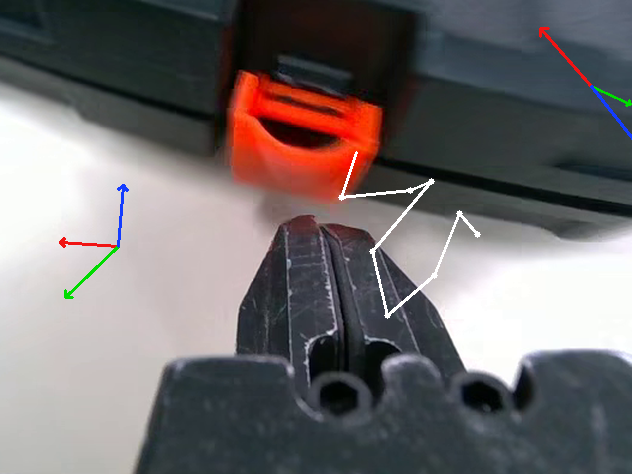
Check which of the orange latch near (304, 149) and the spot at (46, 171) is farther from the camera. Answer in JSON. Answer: {"estimate": "spot at (46, 171)"}
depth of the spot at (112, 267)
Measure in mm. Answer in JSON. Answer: {"estimate_mm": 117}
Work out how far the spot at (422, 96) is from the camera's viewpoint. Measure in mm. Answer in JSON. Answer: {"estimate_mm": 92}
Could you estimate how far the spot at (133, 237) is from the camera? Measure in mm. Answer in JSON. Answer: {"estimate_mm": 120}
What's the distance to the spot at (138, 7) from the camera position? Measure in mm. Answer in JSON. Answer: {"estimate_mm": 82}
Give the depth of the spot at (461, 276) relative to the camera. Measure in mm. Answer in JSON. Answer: {"estimate_mm": 139}
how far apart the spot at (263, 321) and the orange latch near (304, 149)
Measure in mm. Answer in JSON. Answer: {"estimate_mm": 40}
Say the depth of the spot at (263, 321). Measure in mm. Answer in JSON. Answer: {"estimate_mm": 67}
